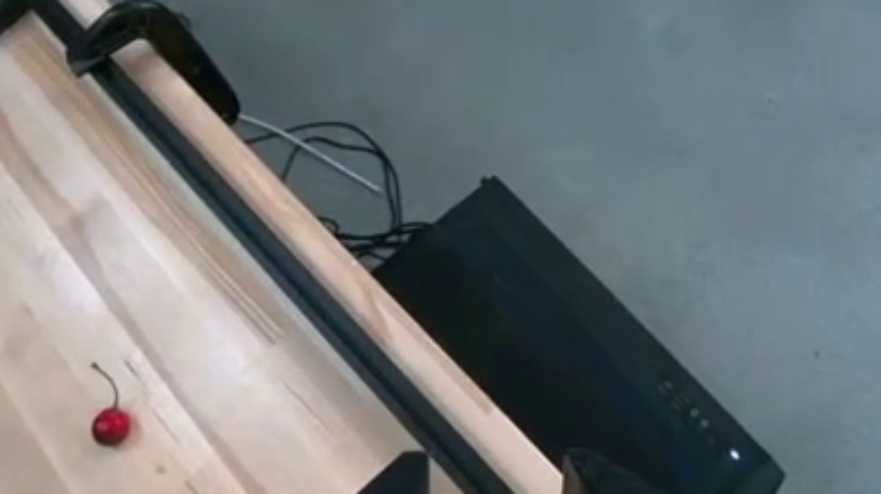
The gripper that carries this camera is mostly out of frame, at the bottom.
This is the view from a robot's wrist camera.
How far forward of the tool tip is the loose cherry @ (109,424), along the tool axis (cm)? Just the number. 31.5
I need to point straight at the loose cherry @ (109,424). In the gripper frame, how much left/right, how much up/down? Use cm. left: 21.3 / down: 14.5
